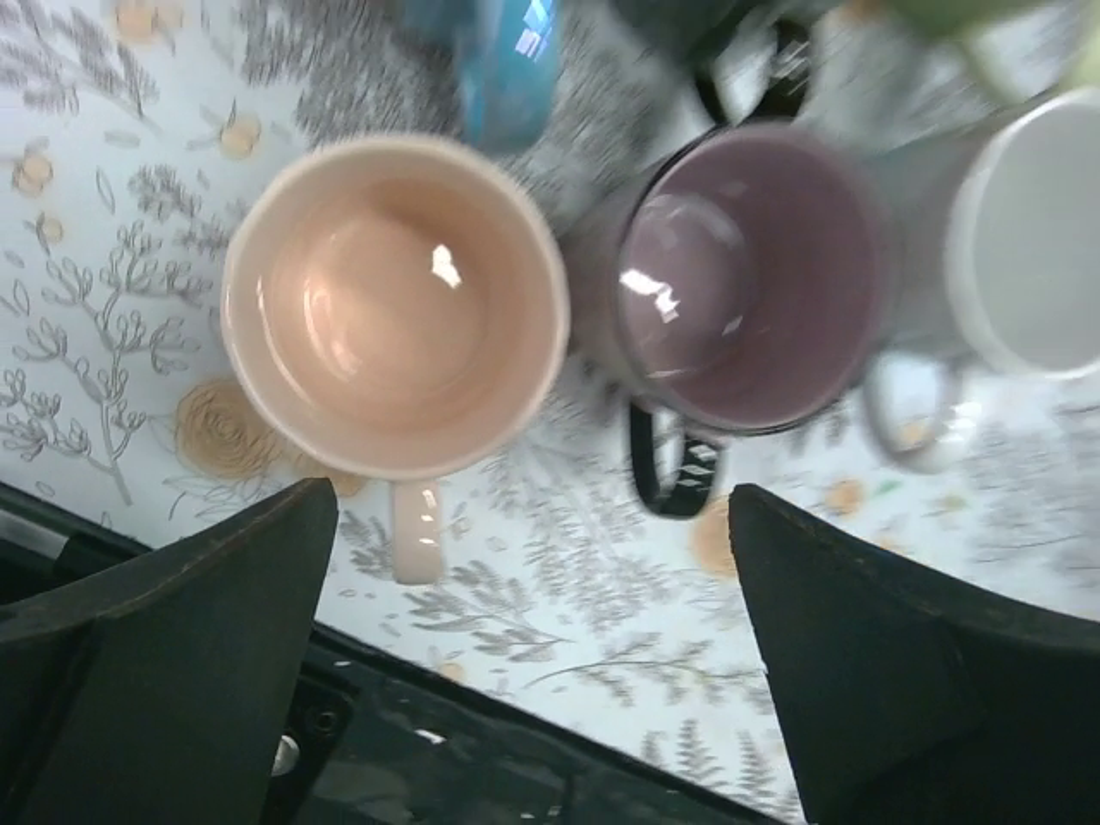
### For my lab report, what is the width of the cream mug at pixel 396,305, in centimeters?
Somewhere near 8.7 cm.

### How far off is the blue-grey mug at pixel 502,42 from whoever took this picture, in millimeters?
The depth is 164 mm.

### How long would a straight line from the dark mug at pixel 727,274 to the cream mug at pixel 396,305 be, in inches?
Somewhere around 5.7 in.

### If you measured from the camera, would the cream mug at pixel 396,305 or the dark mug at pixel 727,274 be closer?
The cream mug is closer to the camera.

